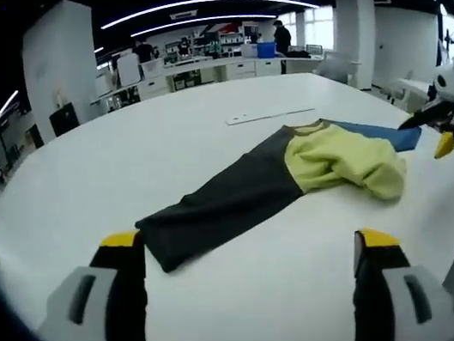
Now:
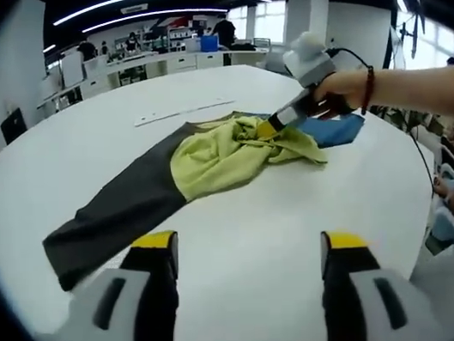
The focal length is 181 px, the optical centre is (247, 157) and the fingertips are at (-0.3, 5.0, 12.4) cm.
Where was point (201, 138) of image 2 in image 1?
[306, 141]
